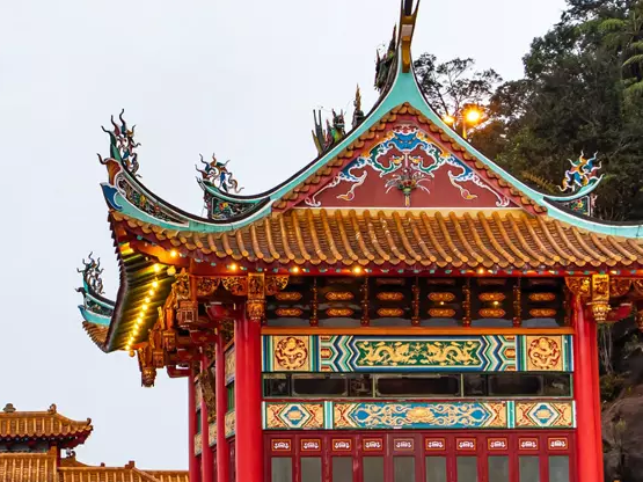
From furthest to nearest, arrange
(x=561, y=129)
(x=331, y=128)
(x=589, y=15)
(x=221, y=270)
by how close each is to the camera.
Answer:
(x=589, y=15) > (x=561, y=129) > (x=331, y=128) > (x=221, y=270)

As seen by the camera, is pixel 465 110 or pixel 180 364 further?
pixel 180 364

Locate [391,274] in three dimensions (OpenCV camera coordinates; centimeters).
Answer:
(95, 45, 2101)

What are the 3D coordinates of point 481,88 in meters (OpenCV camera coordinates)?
(6.59, -6.32, 63.20)

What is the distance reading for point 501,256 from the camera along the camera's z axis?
2072 centimetres

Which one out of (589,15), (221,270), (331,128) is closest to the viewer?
(221,270)

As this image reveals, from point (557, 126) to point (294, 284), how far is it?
36.2 metres

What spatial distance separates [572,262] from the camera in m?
20.9

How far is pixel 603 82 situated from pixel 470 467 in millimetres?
37830

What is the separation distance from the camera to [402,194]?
22056 mm

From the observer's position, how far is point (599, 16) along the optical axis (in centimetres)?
6613

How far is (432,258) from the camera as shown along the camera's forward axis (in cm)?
2037

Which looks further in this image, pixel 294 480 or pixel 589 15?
pixel 589 15

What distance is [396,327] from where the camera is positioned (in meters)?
21.3

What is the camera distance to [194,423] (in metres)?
28.2

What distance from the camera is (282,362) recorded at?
2090 cm

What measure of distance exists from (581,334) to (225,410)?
5.39 metres

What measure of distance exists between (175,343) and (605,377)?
2753 centimetres

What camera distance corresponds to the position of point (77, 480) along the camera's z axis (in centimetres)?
3803

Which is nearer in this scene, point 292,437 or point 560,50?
point 292,437

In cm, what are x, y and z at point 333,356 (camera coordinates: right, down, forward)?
(15, 160, 2106)

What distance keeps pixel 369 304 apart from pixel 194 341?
5.34m

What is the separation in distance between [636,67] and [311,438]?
42434 mm
